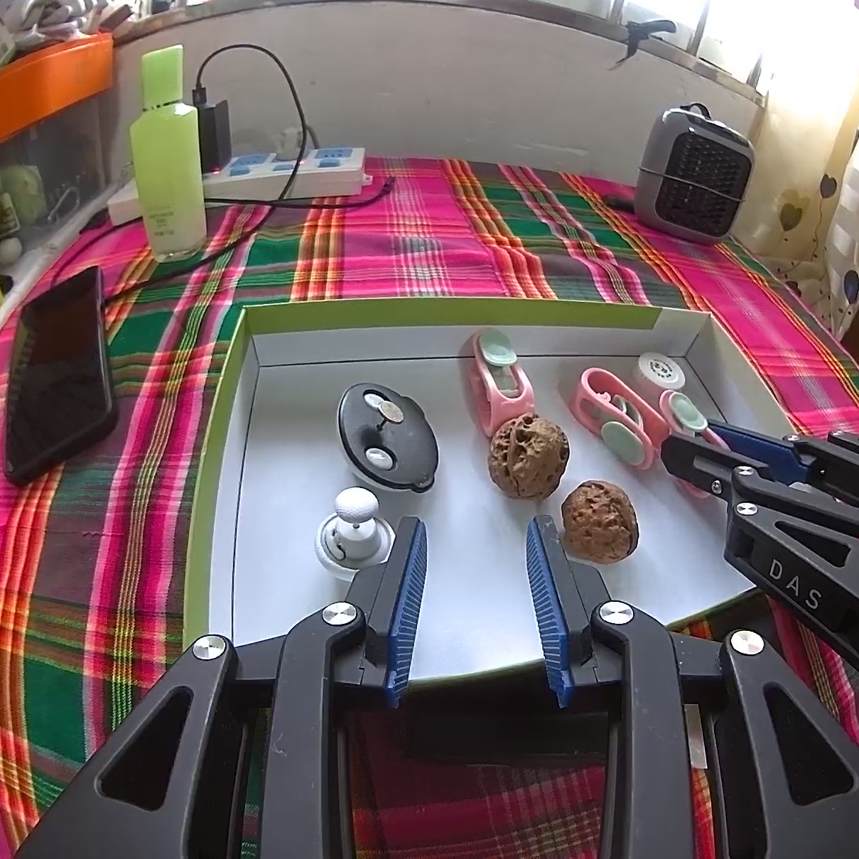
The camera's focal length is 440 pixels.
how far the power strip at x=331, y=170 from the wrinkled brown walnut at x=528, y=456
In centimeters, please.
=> 30.7 cm
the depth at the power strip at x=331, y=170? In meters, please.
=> 0.311 m
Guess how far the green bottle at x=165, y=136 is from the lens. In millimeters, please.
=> 179 mm
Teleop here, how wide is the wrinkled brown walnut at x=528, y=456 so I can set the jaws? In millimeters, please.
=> 28 mm
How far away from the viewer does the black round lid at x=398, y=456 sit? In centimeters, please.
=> 15.1 cm
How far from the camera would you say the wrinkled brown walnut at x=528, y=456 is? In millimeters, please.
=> 148 mm
